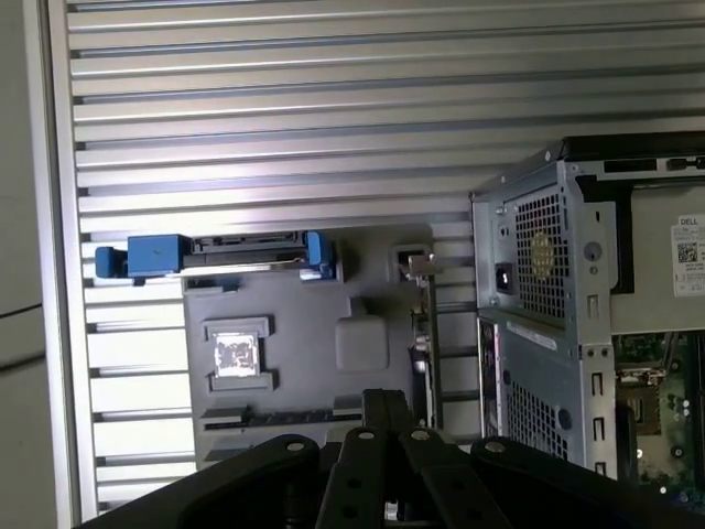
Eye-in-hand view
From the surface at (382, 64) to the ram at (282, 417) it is 31.5 centimeters.
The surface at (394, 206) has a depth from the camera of 37.8 centimeters.
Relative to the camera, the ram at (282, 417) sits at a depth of 36.9 centimeters.
